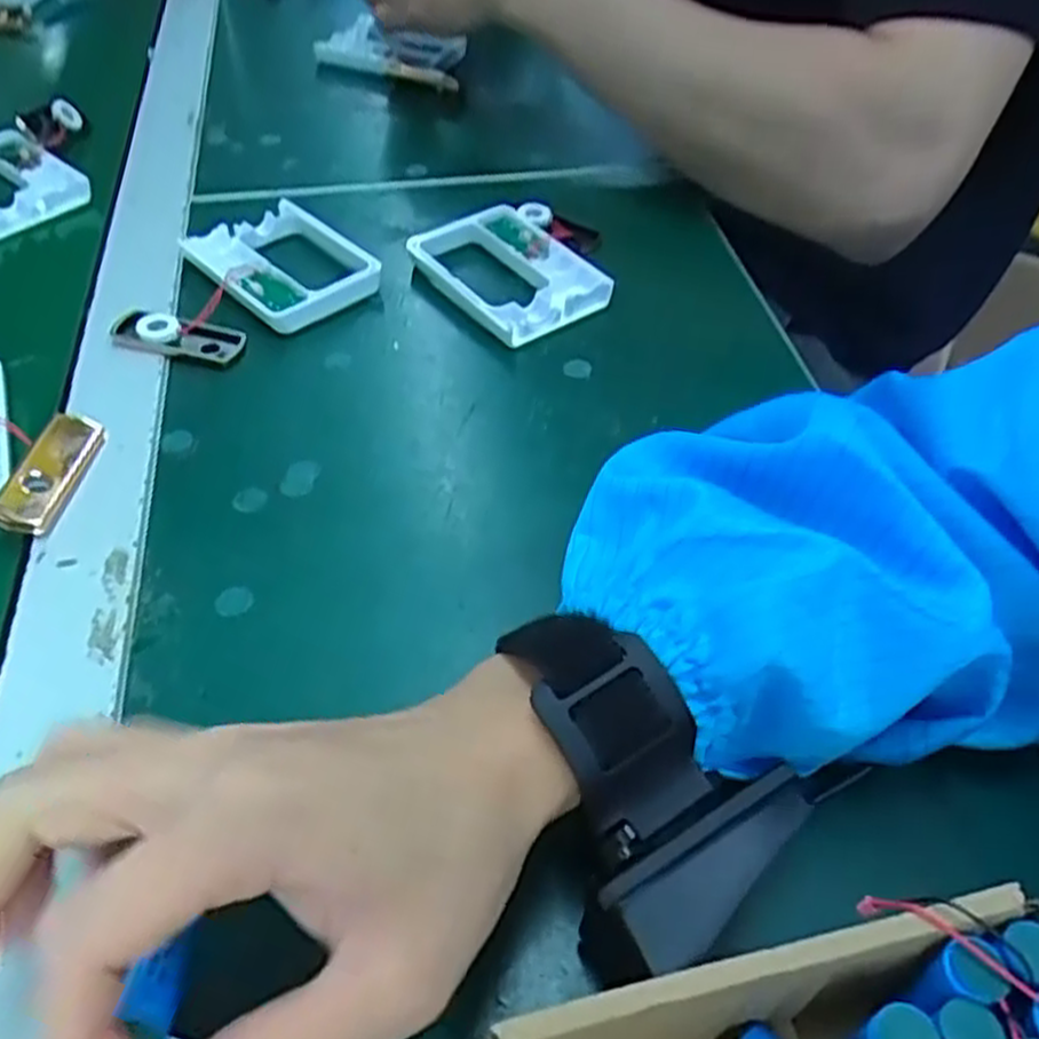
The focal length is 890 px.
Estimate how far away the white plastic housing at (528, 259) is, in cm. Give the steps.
Edge pixels: (406, 244), (613, 288)
Real size ≈ 11.1 cm
Size in pixels = √((613 − 406)² + (288 − 244)²) = 212 px
Depth = focal length × real size / size in pixels = 890 × 11.1 / 212 = 46.6 cm
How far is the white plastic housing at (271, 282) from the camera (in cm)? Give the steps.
Edge pixels: (180, 244), (379, 282)
Real size ≈ 10.7 cm
Size in pixels = √((379 − 180)² + (282 − 244)²) = 203 px
Depth = focal length × real size / size in pixels = 890 × 10.7 / 203 = 46.9 cm
